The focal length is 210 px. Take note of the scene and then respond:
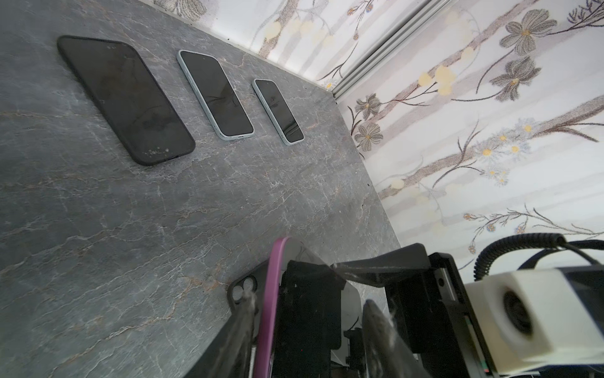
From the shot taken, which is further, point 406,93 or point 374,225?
point 406,93

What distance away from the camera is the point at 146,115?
0.835 ft

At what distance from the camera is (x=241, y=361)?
79mm

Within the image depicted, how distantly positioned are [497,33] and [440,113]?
0.227 meters

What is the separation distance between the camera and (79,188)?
194 mm

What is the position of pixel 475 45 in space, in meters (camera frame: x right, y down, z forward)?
(0.485, -0.386, 0.614)

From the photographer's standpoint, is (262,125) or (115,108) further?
(262,125)

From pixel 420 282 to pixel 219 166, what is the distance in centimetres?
28.3

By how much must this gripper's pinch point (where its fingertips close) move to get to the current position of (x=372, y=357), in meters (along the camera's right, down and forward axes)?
(0.021, 0.000, -0.027)

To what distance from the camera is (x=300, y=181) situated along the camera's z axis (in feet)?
1.456

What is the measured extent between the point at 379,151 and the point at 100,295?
797 millimetres

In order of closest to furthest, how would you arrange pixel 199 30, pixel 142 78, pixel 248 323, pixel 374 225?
pixel 248 323 → pixel 142 78 → pixel 199 30 → pixel 374 225

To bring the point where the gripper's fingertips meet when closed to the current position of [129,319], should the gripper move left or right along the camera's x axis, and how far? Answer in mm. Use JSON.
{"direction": "left", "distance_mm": 157}

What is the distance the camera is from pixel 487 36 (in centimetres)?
59.7

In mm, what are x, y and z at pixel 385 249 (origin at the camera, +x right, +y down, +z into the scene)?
(221, 170, 607)

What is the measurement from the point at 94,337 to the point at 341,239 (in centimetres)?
38.7

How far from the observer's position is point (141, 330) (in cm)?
18.7

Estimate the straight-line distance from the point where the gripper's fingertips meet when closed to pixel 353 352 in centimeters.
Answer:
7.2

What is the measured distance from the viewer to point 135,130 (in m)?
0.238

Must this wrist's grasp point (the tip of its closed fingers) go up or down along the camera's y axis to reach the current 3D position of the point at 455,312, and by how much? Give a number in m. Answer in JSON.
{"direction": "down", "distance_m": 0.032}

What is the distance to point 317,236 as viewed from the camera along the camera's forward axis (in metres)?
0.412

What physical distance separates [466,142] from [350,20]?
48.8 centimetres

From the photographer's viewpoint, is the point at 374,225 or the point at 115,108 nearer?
the point at 115,108

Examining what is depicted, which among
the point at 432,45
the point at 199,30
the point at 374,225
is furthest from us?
the point at 432,45

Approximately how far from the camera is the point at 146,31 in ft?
1.019

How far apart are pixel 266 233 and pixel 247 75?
325 mm

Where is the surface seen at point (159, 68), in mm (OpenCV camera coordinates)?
(-215, -159, 303)
